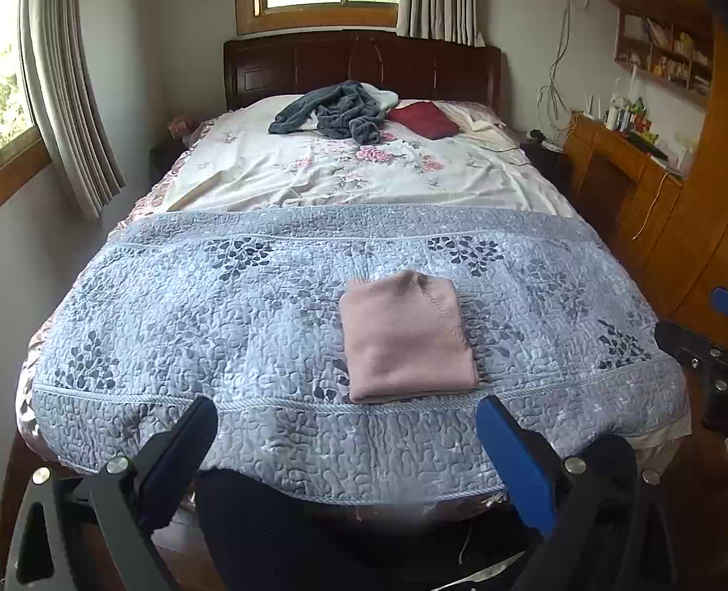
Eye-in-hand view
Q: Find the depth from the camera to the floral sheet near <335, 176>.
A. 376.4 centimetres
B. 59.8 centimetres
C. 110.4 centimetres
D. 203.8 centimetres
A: C
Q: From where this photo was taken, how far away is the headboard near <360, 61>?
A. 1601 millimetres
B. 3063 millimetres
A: A
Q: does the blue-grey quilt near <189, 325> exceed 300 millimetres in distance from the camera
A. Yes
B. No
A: A
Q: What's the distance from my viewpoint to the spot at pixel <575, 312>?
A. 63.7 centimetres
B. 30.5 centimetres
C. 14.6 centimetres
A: A
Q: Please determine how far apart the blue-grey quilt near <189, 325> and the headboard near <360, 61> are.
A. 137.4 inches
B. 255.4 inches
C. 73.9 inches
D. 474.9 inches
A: C
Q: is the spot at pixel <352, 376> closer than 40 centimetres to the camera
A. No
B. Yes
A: A
